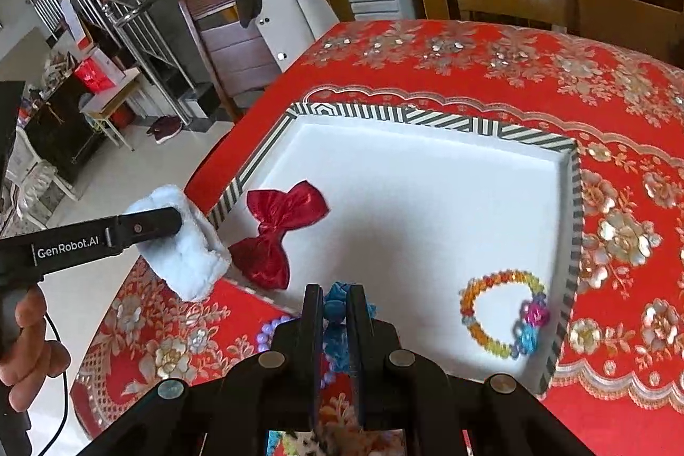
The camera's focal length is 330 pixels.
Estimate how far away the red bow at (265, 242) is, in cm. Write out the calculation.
Actual size ≈ 10.6 cm
Edge pixels: (246, 277), (299, 182)
Apparent size = √((299 - 246)² + (277 - 182)²) = 109 px
Distance from the camera = focal length · actual size / apparent size = 330 · 10.6 / 109 = 32.1 cm
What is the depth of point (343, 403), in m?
0.214
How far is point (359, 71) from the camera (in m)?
0.462
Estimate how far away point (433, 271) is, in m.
0.251
